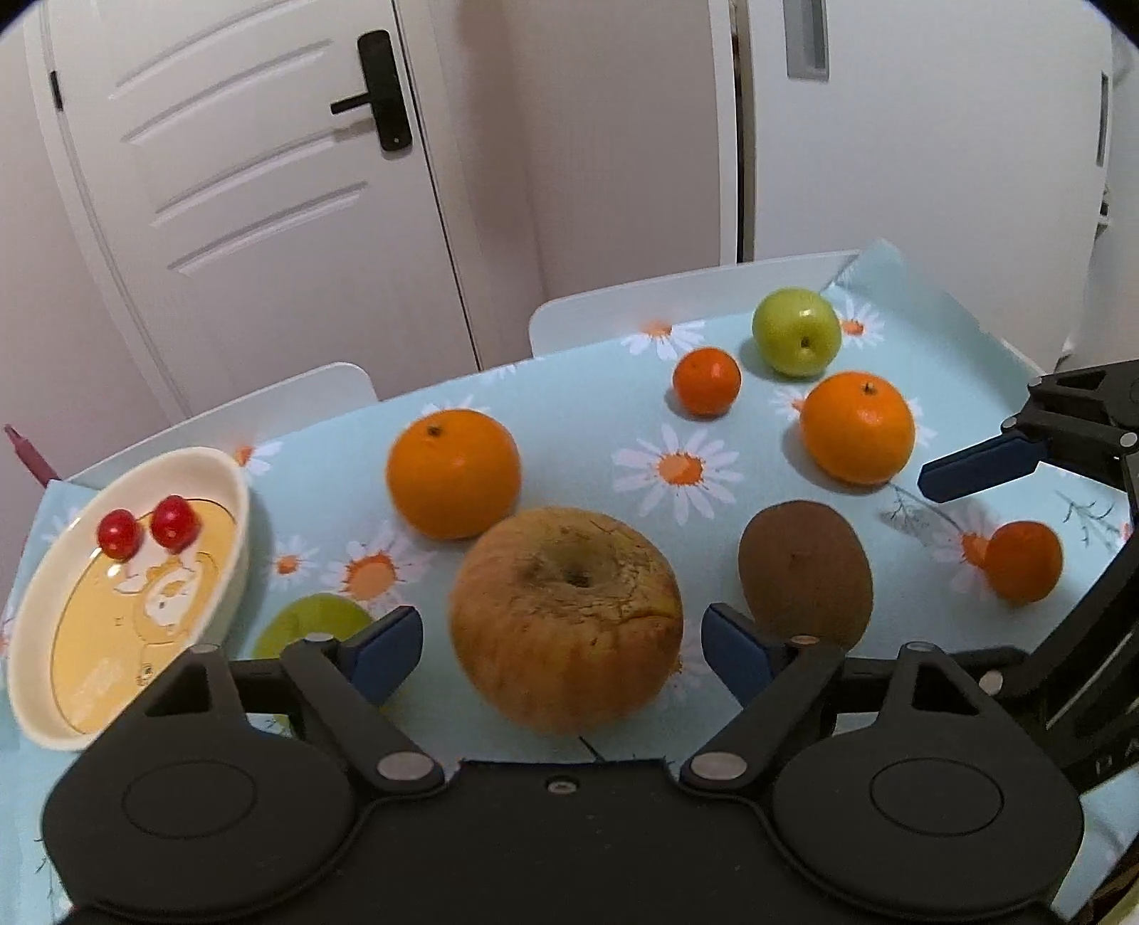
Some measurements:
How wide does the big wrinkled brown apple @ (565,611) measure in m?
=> 0.063
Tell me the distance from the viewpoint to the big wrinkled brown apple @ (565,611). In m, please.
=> 0.133
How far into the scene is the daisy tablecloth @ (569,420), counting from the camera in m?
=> 0.290
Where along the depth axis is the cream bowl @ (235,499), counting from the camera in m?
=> 0.244
